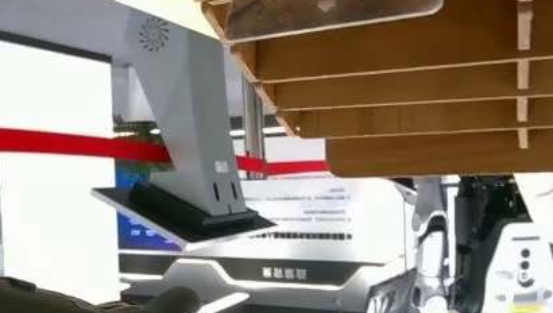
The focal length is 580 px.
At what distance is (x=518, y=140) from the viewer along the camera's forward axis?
0.267 meters

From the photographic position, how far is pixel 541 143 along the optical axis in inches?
10.45

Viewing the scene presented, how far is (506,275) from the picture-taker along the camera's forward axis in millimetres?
1973

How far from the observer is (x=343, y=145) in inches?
11.85

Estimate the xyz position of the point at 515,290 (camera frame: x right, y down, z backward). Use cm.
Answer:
(81.9, 46.1, -197.4)

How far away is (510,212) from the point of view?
2056 mm

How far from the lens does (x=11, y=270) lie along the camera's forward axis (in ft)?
10.022

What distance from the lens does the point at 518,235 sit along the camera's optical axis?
197.4cm

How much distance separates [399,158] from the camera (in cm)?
29.1

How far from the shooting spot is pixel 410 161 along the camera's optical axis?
288mm

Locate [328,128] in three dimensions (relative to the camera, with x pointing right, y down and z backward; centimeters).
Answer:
(2.5, -1.3, -27.8)
